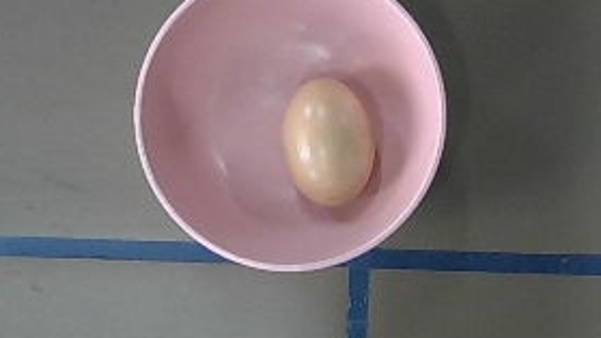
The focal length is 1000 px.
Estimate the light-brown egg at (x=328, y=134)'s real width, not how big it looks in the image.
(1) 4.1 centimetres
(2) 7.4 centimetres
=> 1
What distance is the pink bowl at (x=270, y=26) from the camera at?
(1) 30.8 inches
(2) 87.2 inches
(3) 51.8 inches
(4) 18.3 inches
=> 4
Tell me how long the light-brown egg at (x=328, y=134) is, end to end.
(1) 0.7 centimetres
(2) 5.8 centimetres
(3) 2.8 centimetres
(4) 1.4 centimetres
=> 2
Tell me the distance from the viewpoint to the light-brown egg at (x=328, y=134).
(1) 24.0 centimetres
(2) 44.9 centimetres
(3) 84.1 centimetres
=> 2
